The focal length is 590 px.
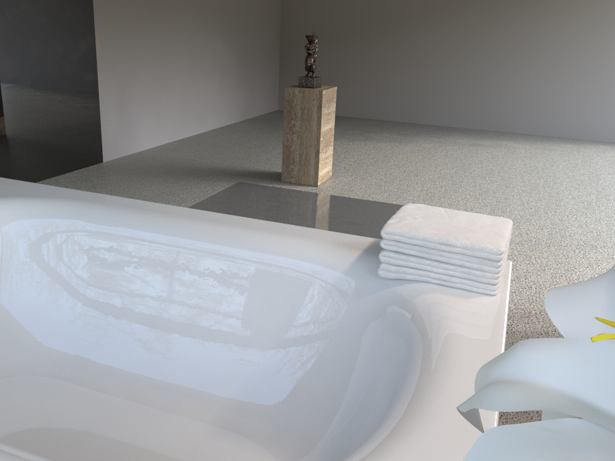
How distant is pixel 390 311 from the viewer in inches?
61.4

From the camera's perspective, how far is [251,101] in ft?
23.5

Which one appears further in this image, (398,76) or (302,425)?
(398,76)

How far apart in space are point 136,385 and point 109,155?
11.0 feet

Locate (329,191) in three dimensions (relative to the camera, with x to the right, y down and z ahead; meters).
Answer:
(0.16, -0.28, 4.24)

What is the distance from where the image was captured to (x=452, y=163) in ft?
17.4

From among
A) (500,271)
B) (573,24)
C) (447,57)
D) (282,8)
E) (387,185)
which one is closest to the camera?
(500,271)

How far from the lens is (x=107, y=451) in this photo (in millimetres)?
1586

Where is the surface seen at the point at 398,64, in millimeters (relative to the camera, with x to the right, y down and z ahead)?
(1121, -2053, 7290)

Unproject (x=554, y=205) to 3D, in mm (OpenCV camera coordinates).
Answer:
(1730, -178, 4168)

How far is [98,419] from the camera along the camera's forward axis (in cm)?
171

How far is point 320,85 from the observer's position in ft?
14.1

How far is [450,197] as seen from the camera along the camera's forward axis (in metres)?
4.22

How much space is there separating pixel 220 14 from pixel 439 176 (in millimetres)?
2996

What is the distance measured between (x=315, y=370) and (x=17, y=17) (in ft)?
10.7

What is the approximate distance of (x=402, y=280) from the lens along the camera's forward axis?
1599 millimetres

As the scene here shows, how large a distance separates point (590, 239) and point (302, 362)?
248cm

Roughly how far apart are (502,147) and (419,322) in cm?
518

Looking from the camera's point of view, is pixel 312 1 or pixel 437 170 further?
pixel 312 1

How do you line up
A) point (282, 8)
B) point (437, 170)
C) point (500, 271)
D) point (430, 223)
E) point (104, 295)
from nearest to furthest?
point (500, 271), point (430, 223), point (104, 295), point (437, 170), point (282, 8)

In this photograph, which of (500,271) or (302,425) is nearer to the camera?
(500,271)

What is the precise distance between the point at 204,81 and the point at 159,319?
15.0ft

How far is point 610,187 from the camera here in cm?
474
